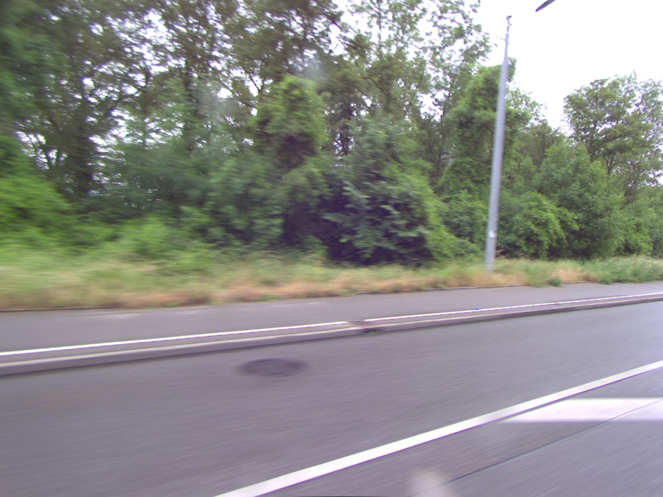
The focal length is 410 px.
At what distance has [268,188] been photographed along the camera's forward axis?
1357 cm

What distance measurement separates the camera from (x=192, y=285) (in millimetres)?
8624

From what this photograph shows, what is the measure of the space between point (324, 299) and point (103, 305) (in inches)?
173

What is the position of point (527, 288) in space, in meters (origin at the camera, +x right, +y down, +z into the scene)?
(6.33, 1.25, 12.96)

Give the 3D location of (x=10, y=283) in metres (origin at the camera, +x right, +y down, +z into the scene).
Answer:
(-5.67, 0.60, 7.36)

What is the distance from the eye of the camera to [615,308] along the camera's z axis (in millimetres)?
10608

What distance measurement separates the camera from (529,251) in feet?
69.0

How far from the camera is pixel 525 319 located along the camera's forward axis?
28.9 feet

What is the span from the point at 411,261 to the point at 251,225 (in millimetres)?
5748

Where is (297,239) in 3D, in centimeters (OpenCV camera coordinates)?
(-125, -31, 1511)

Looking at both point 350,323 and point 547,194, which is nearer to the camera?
point 350,323

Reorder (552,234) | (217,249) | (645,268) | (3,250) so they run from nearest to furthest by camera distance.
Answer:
(3,250)
(217,249)
(645,268)
(552,234)

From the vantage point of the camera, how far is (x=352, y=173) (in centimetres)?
1635

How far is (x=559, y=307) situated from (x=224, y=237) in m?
10.4

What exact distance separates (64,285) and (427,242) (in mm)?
10472

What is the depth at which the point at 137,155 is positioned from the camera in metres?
13.8

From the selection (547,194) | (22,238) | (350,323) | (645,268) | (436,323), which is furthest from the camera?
(547,194)

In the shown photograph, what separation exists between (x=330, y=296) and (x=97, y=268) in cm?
510

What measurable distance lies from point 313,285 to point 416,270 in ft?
15.7

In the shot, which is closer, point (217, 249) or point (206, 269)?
point (206, 269)

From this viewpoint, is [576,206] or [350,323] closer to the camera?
[350,323]

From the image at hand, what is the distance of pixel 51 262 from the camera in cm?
889

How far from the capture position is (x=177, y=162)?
45.2ft
